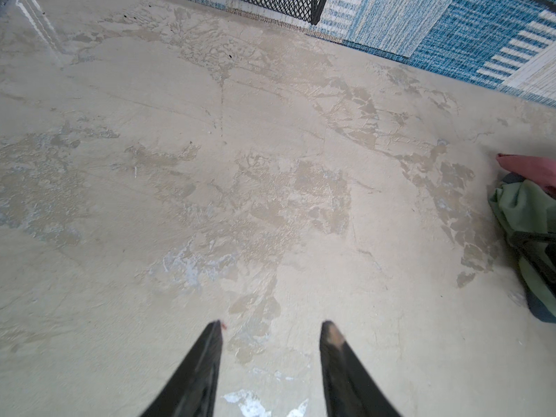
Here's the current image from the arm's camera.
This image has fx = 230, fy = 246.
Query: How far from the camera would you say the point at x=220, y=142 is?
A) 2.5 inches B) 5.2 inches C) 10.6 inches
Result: C)
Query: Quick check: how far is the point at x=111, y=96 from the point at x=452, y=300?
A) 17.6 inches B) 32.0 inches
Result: A)
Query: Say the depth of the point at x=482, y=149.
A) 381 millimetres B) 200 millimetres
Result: A)
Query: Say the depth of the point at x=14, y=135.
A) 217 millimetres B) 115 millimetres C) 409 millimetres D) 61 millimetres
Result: A)
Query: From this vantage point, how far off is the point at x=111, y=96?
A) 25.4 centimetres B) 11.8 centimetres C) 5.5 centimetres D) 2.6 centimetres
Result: A)
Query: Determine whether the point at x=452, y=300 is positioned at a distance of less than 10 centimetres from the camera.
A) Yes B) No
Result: B)
